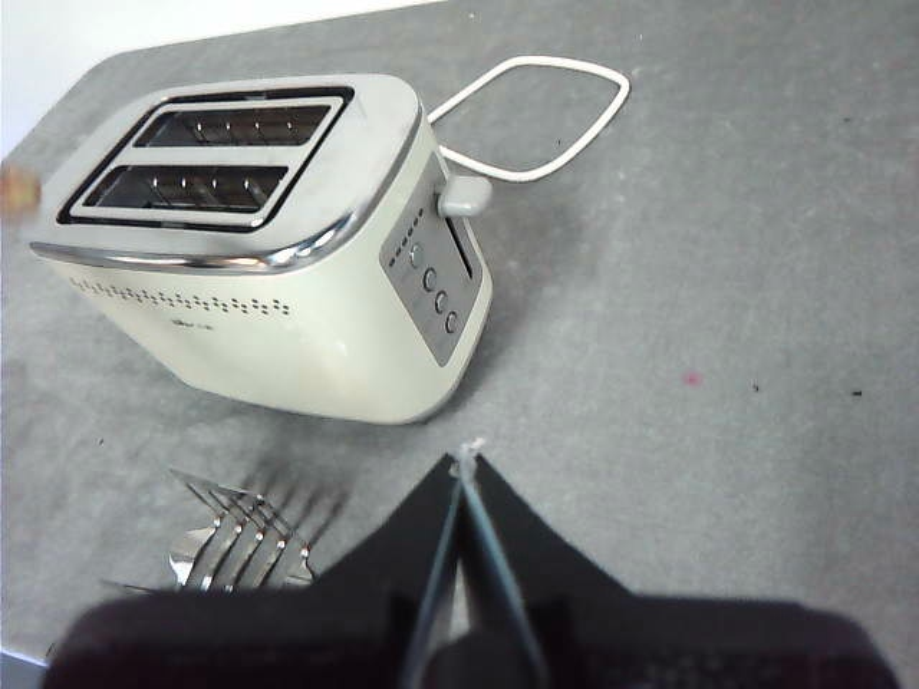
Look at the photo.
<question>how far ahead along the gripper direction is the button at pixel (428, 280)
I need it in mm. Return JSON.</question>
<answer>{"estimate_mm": 248}</answer>
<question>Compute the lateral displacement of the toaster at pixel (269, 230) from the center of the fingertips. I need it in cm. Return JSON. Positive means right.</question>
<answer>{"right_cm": -9.7}</answer>
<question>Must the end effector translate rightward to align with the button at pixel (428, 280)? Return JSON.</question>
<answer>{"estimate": false}</answer>
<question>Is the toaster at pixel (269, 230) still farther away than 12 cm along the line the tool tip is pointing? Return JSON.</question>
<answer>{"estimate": true}</answer>
